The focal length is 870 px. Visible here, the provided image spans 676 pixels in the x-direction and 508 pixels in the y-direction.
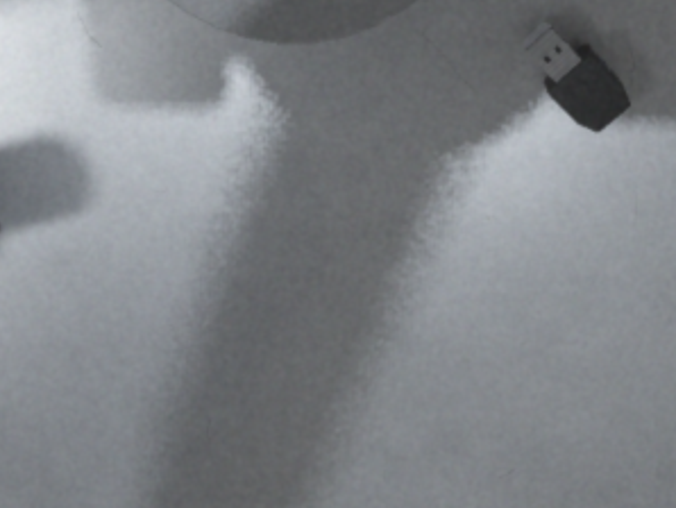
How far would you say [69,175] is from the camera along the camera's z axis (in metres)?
0.248

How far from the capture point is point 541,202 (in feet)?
0.794

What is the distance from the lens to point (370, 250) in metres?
0.254

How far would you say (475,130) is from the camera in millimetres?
232

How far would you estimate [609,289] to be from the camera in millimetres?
255

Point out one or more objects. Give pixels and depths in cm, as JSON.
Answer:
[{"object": "plug", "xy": [577, 80], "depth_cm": 21.3}]

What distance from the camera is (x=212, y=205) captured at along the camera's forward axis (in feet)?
0.819

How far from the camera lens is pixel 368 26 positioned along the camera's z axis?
5.17 inches
